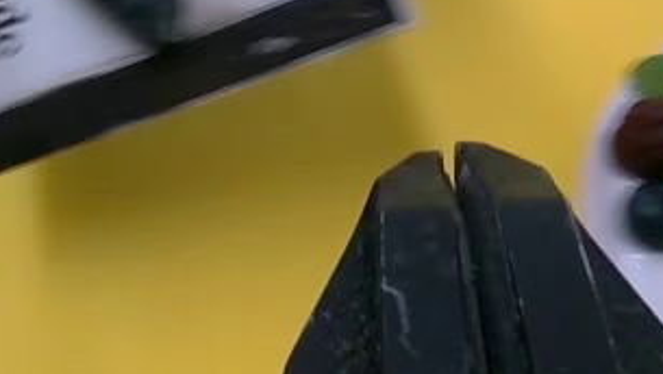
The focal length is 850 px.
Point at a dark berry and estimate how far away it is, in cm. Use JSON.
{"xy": [657, 142], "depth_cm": 17.8}
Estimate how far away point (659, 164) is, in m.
0.177
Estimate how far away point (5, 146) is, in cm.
15.8
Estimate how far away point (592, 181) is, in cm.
18.4
